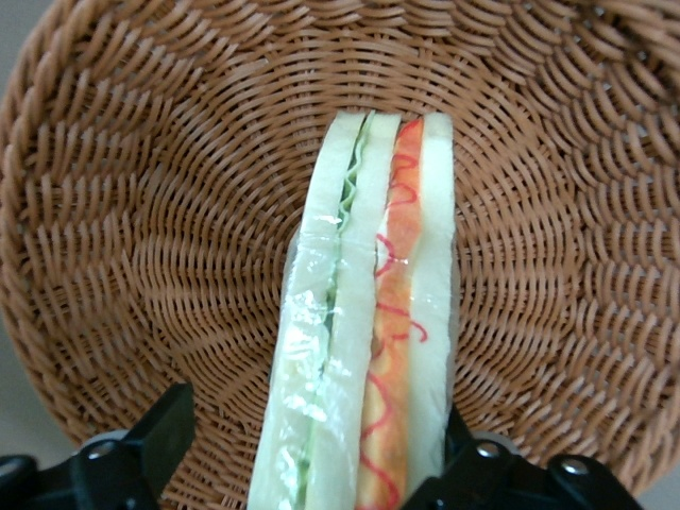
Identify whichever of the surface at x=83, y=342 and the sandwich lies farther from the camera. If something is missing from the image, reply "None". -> Given the surface at x=83, y=342 and the sandwich, the farther one from the lens is the surface at x=83, y=342.
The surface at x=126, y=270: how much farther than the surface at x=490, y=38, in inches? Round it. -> With the surface at x=490, y=38 set to zero depth, the surface at x=126, y=270 sits at 2 inches.
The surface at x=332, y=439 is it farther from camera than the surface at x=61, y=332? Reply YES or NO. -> NO
